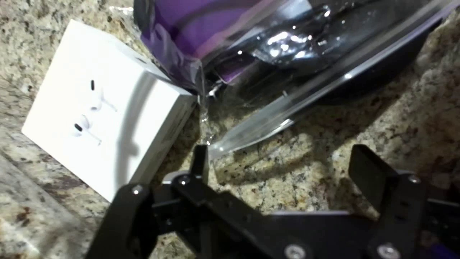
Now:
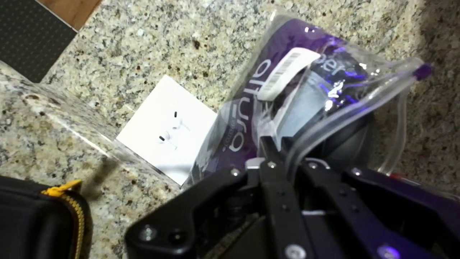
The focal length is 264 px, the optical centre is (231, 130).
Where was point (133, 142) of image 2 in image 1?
[41, 138]
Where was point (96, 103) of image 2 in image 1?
[29, 87]
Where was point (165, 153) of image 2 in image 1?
[85, 151]
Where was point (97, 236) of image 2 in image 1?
out of view
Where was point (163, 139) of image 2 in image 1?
[80, 129]
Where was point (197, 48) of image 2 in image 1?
out of view
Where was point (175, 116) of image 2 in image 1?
[92, 87]
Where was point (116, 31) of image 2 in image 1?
out of view
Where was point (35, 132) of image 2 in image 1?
out of view
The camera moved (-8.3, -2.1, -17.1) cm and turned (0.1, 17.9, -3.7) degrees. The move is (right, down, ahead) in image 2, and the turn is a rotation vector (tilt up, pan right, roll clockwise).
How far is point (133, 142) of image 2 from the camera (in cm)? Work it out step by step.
Same point in image 1: (41, 138)
Lens distortion: small
Without the rotation = (41, 138) rotated by (-0.1, -17.9, 3.7) degrees = (-128, 121)
Parallax in x = -128 - 133 = -261 px
Pixels from centre = -128 - 231 = -359 px
Depth = (focal length × move right - pixels from centre × move ahead) / parallax = (264 × (-8.3) - (-359) × (-17.1)) / (-261) = (-2191.2 - 6138.9) / (-261) = -8330.1 / (-261) = 31.9 cm
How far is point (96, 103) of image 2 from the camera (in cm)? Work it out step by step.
Same point in image 1: (29, 87)
Lens distortion: small
Without the rotation = (29, 87) rotated by (-0.1, -17.9, 3.7) degrees = (-145, 49)
Parallax in x = -145 - 96 = -241 px
Pixels from centre = -145 - 231 = -376 px
Depth = (focal length × move right - pixels from centre × move ahead) / parallax = (264 × (-8.3) - (-376) × (-17.1)) / (-241) = (-2191.2 - 6429.6) / (-241) = -8620.8 / (-241) = 35.8 cm
